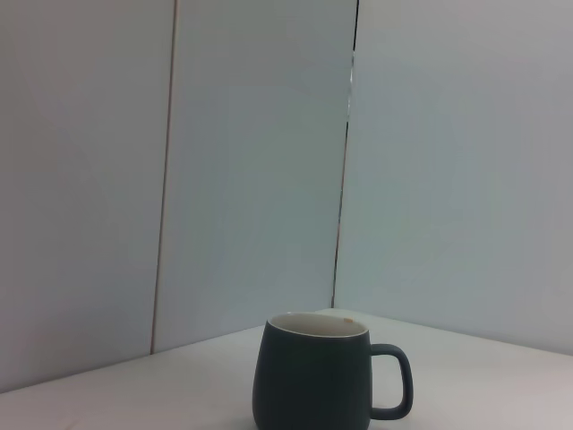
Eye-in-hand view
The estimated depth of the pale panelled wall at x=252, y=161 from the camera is seventy-two centimetres.
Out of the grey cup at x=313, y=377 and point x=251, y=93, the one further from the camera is point x=251, y=93.
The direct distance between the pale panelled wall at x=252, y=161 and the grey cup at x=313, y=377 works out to thirty-nine centimetres.
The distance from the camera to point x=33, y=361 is fifty centimetres.
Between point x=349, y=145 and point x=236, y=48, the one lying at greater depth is point x=349, y=145.
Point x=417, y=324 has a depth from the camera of eighty-six centimetres.
